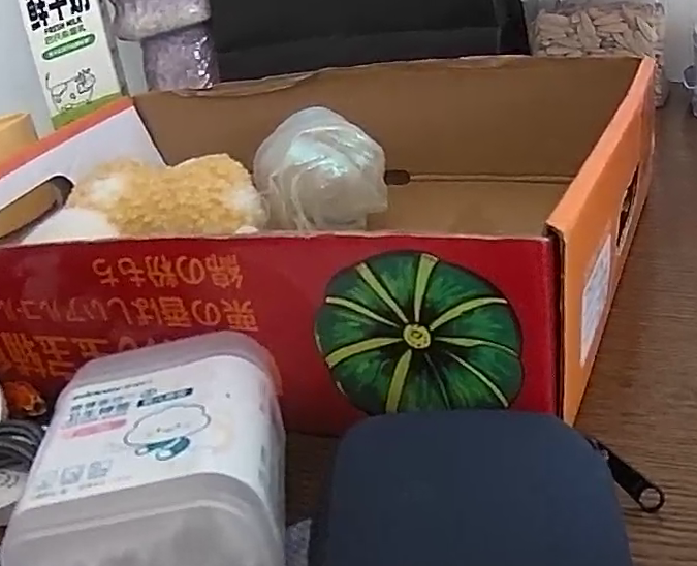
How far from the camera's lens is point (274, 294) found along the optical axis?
212 mm

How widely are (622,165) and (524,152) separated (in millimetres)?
151

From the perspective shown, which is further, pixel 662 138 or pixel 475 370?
pixel 662 138

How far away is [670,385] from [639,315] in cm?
4.6

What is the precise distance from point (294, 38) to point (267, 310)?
459 mm

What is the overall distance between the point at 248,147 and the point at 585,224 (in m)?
0.308

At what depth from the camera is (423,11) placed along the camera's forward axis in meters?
0.560

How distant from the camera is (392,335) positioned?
0.202 meters

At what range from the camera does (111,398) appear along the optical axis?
19.4 centimetres

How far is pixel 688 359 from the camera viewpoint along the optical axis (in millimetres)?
238

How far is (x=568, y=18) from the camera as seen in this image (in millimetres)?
511

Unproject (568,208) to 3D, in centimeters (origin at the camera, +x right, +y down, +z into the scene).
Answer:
(5.3, -1.9, 18.2)

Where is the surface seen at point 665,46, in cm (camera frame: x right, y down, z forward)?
(22.3, -18.4, 51.8)

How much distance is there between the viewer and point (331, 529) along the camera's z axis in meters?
0.138

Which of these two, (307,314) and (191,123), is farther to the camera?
(191,123)

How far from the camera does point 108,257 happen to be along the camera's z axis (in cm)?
23.2

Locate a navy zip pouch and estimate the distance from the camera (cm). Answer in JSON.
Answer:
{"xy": [469, 558], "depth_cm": 12.3}
